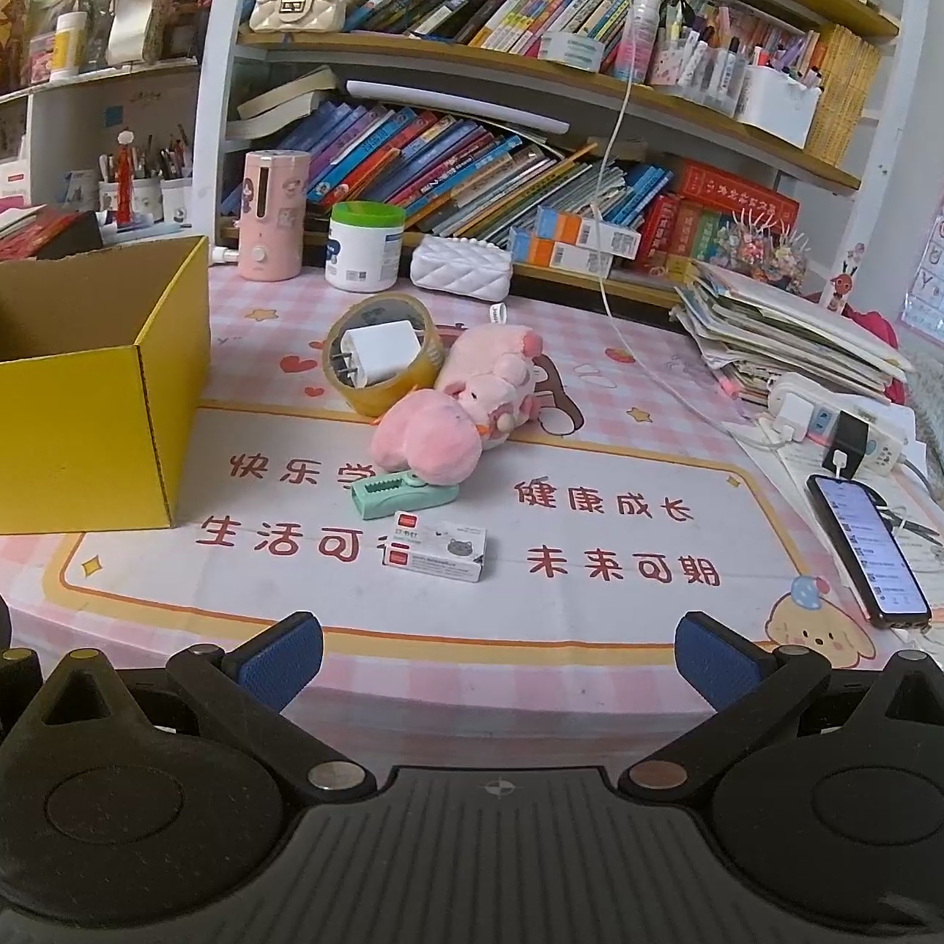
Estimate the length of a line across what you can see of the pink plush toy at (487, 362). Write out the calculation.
Actual size ≈ 8.4 cm
Opposite edges: (463, 332), (532, 418)
Apparent size = √((532 - 463)² + (418 - 332)²) = 110 px
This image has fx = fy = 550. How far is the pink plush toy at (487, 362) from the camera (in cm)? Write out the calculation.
Distance = focal length × actual size / apparent size = 550 × 8.4 / 110 = 42.0 cm
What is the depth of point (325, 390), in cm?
42.5
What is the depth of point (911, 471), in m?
0.525
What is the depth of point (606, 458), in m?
0.433
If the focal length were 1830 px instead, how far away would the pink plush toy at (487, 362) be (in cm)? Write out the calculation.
Distance = focal length × actual size / apparent size = 1830 × 8.4 / 110 = 139.7 cm
